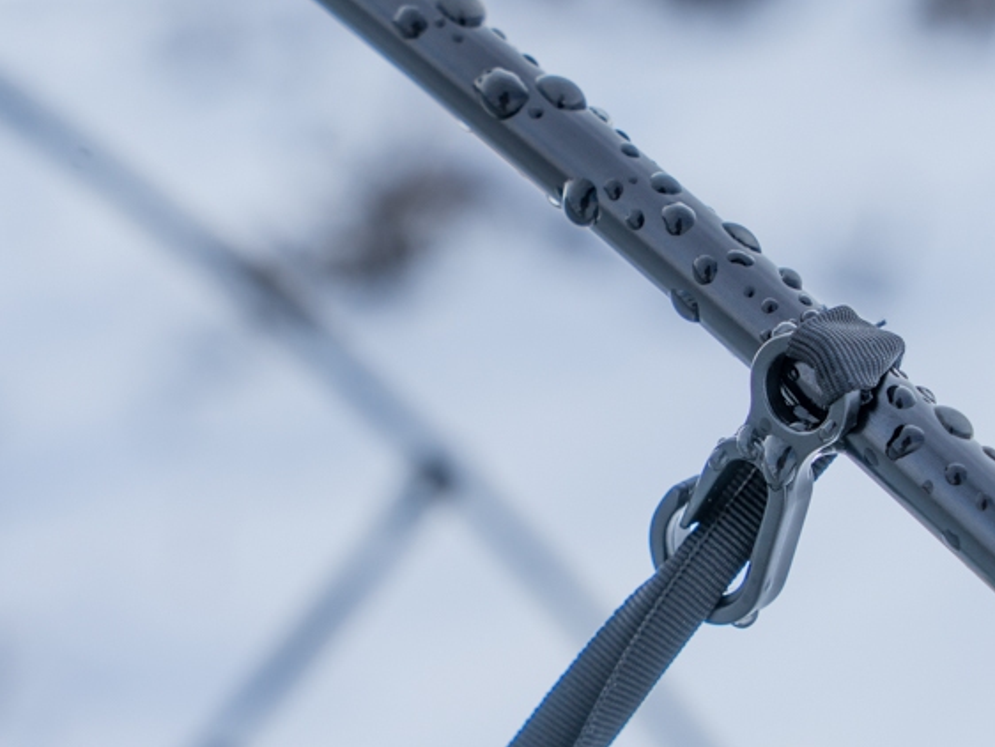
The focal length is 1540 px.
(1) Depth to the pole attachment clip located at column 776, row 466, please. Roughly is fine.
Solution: 17 cm.
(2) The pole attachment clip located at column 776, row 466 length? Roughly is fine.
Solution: 3 cm.
